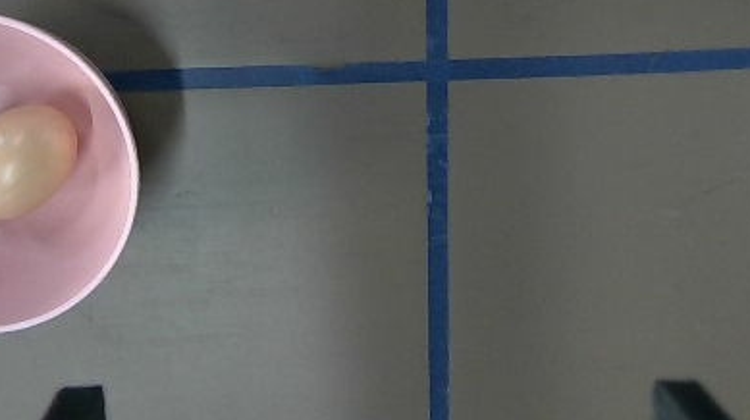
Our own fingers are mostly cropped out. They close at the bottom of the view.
1. From the camera, how far is the egg @ <18, 160>? Give it in cm.
~39.3 cm
2. Compared with the jaws, is the egg @ <18, 160> on the left or the right?
Left
